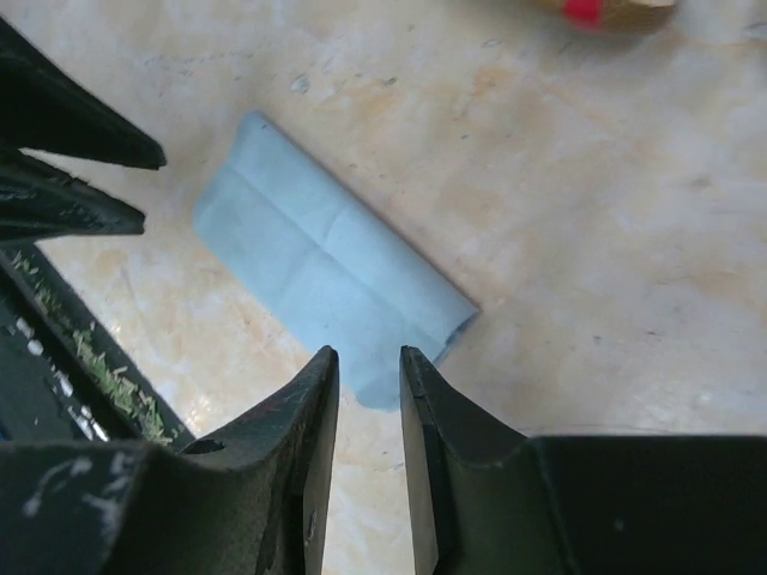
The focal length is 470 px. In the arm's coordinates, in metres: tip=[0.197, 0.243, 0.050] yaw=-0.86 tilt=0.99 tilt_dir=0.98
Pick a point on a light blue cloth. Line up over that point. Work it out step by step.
Light blue cloth: at (337, 276)
Going straight down, the gripper lands at: (411, 348)
Offset right in the picture ≈ -0.033 m
Offset up in the picture ≈ 0.029 m
Picture right, in the arm's axes = (cos(yaw), sin(yaw)) = (cos(-0.86), sin(-0.86)) = (0.652, -0.758)
Picture up, in the arm's axes = (-sin(yaw), cos(yaw)) = (0.758, 0.652)
Move = offset right × picture right + offset up × picture up = -0.033 × (0.652, -0.758) + 0.029 × (0.758, 0.652) = (0.000, 0.044) m
New position = tip + move = (0.197, 0.243) + (0.000, 0.044) = (0.197, 0.287) m
Distance to move = √(0.000² + 0.044²) = 0.044 m
Lined up to begin with (within 0.02 m)? 0.044 ≥ 0.02, so no
